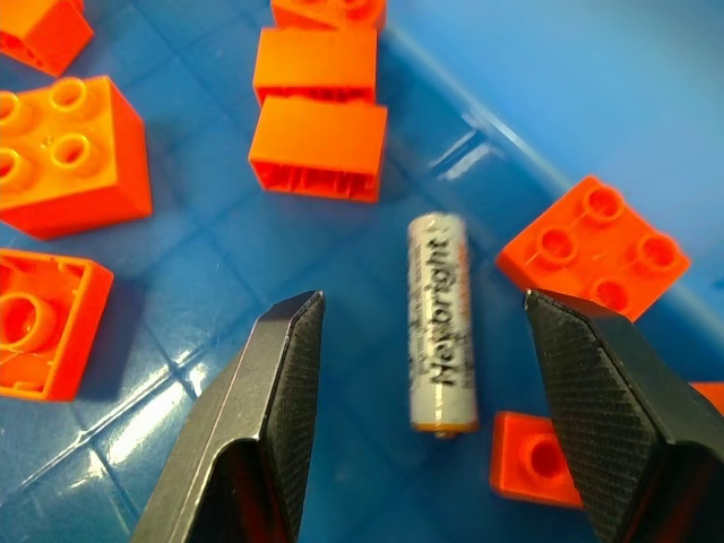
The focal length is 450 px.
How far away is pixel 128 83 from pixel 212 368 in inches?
3.89

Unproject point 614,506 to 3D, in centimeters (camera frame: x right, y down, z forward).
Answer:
(3.9, 3.5, 6.6)

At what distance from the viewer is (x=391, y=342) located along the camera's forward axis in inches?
4.39

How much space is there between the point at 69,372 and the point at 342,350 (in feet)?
0.21

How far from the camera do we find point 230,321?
0.12 meters

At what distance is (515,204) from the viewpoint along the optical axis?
0.405 ft

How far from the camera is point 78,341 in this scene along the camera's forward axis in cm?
10.5

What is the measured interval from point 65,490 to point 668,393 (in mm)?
122

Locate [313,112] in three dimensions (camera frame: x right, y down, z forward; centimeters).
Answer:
(-1.1, -4.1, 11.6)

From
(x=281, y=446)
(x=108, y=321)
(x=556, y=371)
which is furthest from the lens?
(x=108, y=321)

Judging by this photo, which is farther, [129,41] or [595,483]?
[129,41]

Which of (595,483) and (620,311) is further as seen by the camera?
(620,311)

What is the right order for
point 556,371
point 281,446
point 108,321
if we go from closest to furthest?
point 281,446 → point 556,371 → point 108,321

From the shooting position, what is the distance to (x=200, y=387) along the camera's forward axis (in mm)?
109

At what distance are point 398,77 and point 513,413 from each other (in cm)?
10.1

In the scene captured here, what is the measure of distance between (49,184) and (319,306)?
73 mm

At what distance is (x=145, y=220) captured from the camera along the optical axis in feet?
0.41

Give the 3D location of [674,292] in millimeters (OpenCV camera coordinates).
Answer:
(81, 5, 112)

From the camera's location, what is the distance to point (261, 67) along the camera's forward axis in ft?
0.41

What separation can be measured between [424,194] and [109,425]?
10.0 cm

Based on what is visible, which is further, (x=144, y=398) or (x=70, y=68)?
(x=70, y=68)

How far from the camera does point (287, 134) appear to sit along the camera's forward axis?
115 millimetres

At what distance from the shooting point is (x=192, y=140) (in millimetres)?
133
